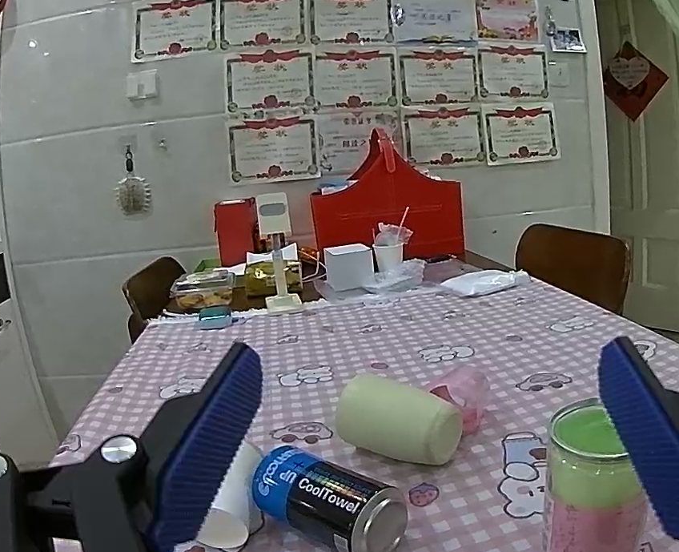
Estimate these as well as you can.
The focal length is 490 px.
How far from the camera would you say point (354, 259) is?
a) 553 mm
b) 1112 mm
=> b) 1112 mm
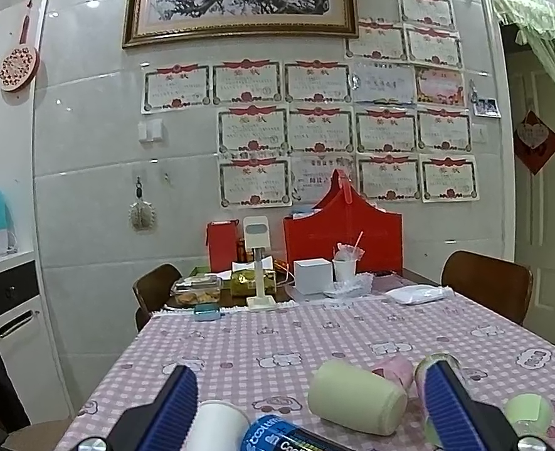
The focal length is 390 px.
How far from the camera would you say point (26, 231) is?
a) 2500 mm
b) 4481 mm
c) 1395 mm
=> c) 1395 mm
